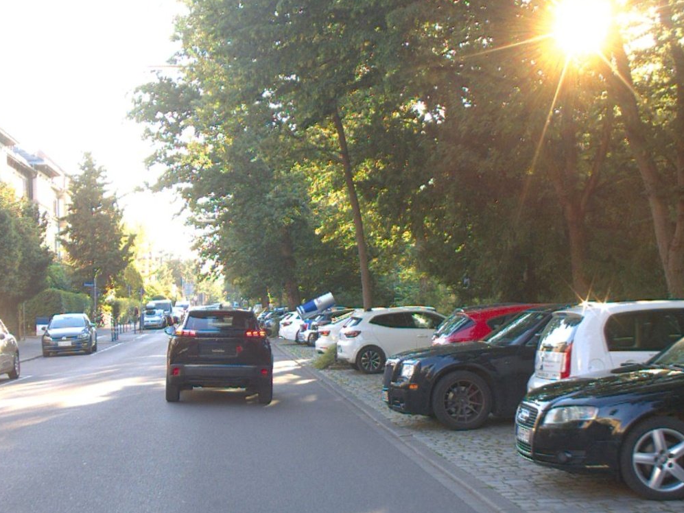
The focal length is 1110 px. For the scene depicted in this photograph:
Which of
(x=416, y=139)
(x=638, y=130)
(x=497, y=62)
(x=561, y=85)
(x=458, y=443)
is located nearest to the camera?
(x=458, y=443)

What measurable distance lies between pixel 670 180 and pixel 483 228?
1028 centimetres

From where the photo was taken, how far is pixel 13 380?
23.2m

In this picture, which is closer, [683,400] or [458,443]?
[683,400]

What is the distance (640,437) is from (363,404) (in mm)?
8944

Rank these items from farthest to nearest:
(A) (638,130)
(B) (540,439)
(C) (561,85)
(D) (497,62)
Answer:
(C) (561,85)
(D) (497,62)
(A) (638,130)
(B) (540,439)

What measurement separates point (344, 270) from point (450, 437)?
48.9 m

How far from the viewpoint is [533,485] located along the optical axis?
9.24 metres

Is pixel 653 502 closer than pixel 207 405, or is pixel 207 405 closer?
pixel 653 502

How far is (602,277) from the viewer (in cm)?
2560

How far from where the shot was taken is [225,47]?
20587mm

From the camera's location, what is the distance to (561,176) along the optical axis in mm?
26064

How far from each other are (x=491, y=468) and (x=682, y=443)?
195 centimetres

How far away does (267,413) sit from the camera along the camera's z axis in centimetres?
1563

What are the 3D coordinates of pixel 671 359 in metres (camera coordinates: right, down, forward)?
(2.75, 0.82, 9.54)

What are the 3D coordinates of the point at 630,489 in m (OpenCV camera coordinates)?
(2.30, 1.78, 9.04)

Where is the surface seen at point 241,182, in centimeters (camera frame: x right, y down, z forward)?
(-495, -350, 5453)

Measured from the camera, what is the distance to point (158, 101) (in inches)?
2365

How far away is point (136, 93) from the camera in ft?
184

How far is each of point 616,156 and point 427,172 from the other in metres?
4.39

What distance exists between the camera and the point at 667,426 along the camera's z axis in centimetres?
925

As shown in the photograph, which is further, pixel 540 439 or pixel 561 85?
pixel 561 85

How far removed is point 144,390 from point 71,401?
272 cm
